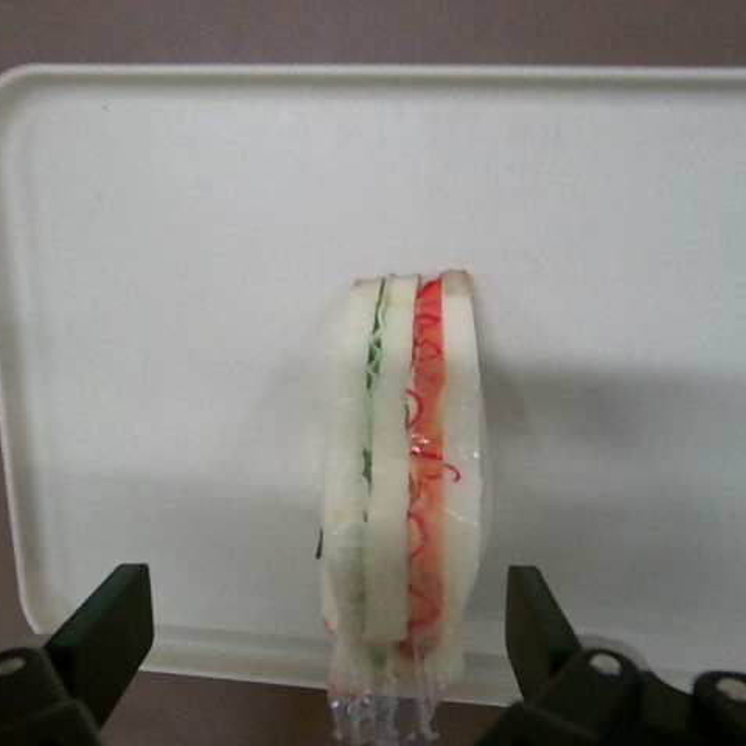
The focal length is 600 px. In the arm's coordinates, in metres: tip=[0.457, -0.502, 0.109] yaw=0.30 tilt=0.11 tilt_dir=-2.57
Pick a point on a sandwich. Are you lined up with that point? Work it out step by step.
Sandwich: pixel (403, 467)
Going straight down, the gripper lands at: (339, 559)
Offset right in the image ≈ 0.017 m
Offset up in the image ≈ 0.020 m
Image right, in the arm's axes = (cos(yaw), sin(yaw)) = (cos(0.30), sin(0.30)) = (0.955, 0.296)
Image up, in the arm's axes = (-sin(yaw), cos(yaw)) = (-0.296, 0.955)
Move = offset right × image right + offset up × image up = 0.017 × (0.955, 0.296) + 0.020 × (-0.296, 0.955) = (0.010, 0.024) m
Target = tip + move = (0.457, -0.502) + (0.010, 0.024) = (0.467, -0.478) m
Length of the move = √(0.010² + 0.024²) = 0.026 m
Lined up (within 0.02 m)? 0.026 ≥ 0.02, so no
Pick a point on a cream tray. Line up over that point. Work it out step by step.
Cream tray: pixel (157, 311)
Going straight down, the gripper lands at: (339, 559)
Offset right in the image ≈ -0.091 m
Offset up in the image ≈ 0.064 m
Image right, in the arm's axes = (cos(yaw), sin(yaw)) = (cos(0.30), sin(0.30)) = (0.955, 0.296)
Image up, in the arm's axes = (-sin(yaw), cos(yaw)) = (-0.296, 0.955)
Move = offset right × image right + offset up × image up = -0.091 × (0.955, 0.296) + 0.064 × (-0.296, 0.955) = (-0.106, 0.034) m
Target = tip + move = (0.457, -0.502) + (-0.106, 0.034) = (0.351, -0.468) m
Length of the move = √((-0.106)² + 0.034²) = 0.111 m
Already lined up (within 0.02 m)? 0.111 ≥ 0.02, so no
